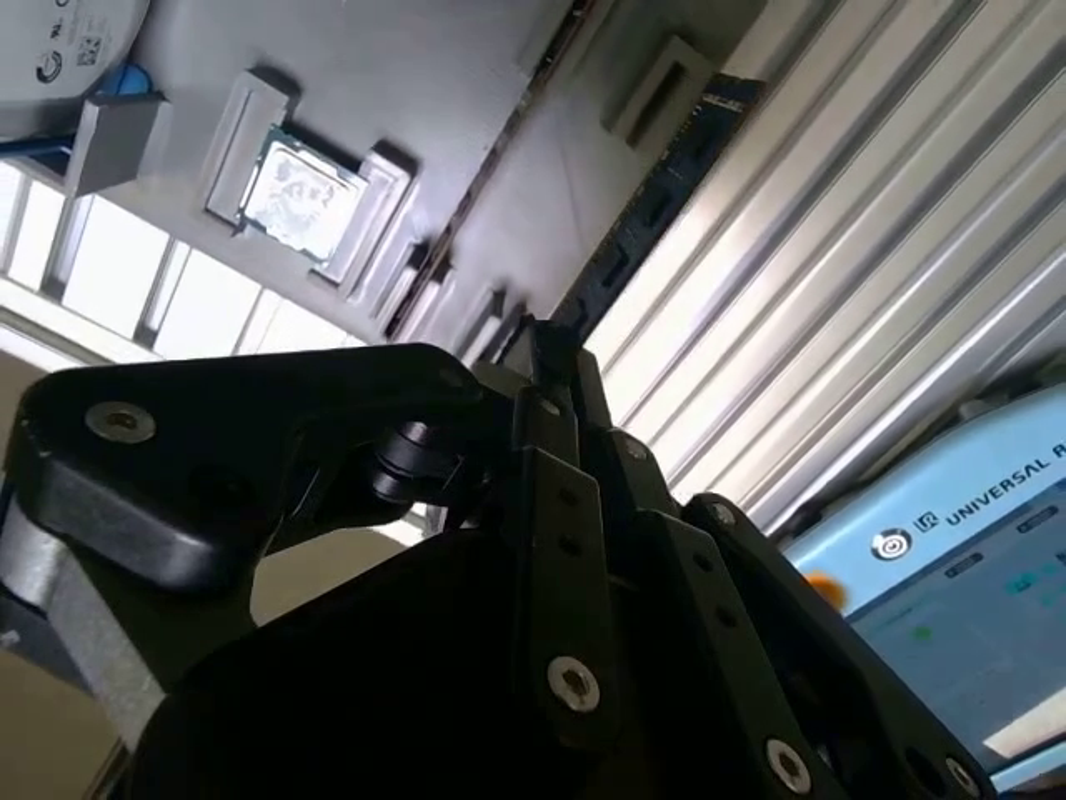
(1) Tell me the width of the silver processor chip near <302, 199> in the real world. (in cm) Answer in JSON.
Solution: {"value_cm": 3.6}
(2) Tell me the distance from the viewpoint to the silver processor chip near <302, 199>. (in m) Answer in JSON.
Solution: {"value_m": 0.237}
